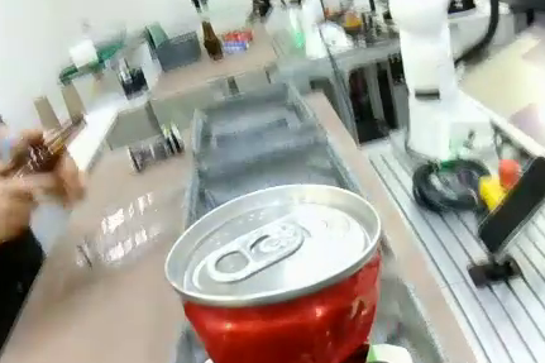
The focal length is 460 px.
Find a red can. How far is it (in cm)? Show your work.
Pixel: (273, 275)
Edges: (197, 331), (380, 238)
Apparent size = √((380 - 197)² + (331 - 238)²) = 205 px
Physical size ≈ 4.4 cm
Depth = focal length · physical size / apparent size = 460 · 4.4 / 205 = 9.9 cm
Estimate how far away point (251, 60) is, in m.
2.063
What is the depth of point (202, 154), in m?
0.783
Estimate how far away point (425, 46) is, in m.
0.818
